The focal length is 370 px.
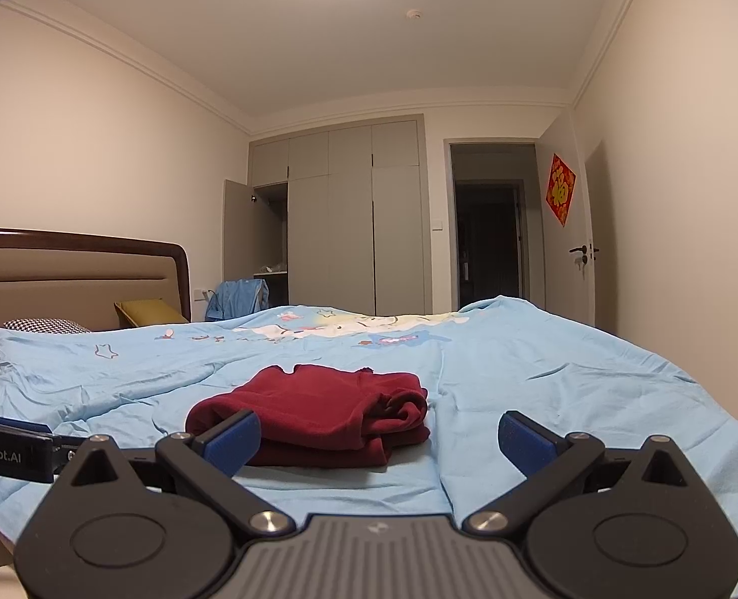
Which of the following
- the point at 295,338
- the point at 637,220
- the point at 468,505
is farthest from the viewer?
the point at 637,220

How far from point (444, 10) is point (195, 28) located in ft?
5.590

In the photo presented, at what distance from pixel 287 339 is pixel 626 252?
225.9 centimetres

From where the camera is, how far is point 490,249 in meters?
4.456

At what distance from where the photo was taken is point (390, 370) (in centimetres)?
68.8

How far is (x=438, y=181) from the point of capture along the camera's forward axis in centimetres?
305.3

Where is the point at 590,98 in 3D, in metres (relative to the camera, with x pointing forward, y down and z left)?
(2.264, -1.639, -1.743)

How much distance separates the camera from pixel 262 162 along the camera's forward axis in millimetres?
3425

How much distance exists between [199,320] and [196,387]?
246.0 cm

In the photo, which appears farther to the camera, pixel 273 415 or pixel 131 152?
pixel 131 152

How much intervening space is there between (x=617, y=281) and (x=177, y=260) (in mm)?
3088

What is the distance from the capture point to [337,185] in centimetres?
324.1

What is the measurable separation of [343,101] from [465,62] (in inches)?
48.77

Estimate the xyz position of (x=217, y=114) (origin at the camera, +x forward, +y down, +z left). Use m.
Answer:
(2.916, -1.710, 1.385)

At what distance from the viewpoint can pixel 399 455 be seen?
34.7cm

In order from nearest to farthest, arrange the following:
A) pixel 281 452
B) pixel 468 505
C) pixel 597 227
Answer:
pixel 468 505 < pixel 281 452 < pixel 597 227

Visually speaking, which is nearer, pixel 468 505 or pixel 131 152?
pixel 468 505

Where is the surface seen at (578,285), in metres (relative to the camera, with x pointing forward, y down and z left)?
(2.222, -0.113, -1.408)

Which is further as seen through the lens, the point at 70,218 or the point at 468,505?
the point at 70,218

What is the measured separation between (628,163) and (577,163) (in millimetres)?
373

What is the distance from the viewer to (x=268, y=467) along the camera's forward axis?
32.1cm

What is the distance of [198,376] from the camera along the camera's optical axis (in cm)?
63.6

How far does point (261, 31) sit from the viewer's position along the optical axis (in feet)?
6.784
